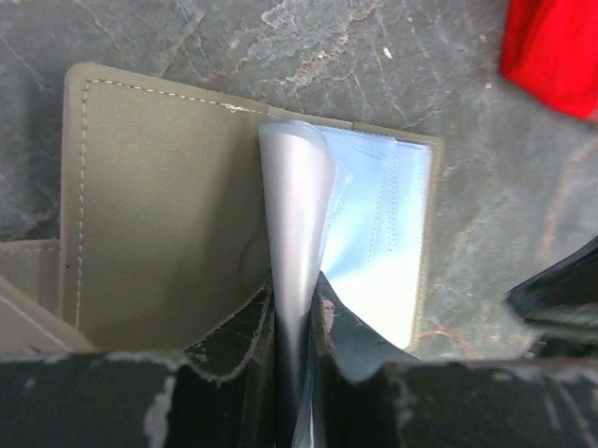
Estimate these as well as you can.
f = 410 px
(1) How far off is the thin silvery-grey leaf at 299,208 from the hand's fingertips? In inches, please.
Solution: 1.7 inches
